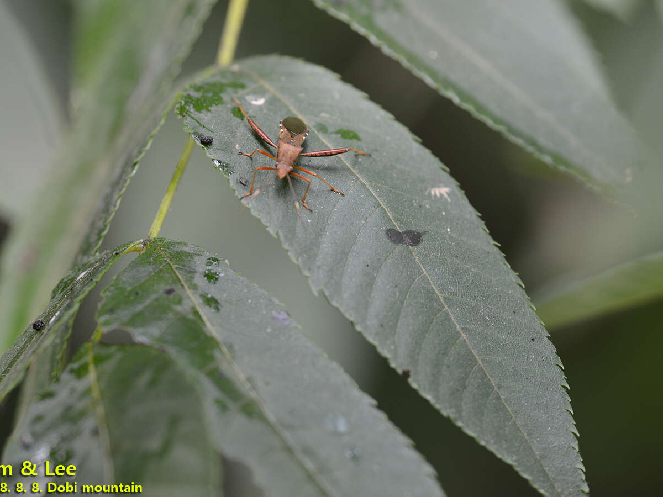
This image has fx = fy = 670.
The true width of the green leaf @ (401, 261) is 36 mm.
Tip to tip, the green leaf @ (401, 261) measures about 120 mm.
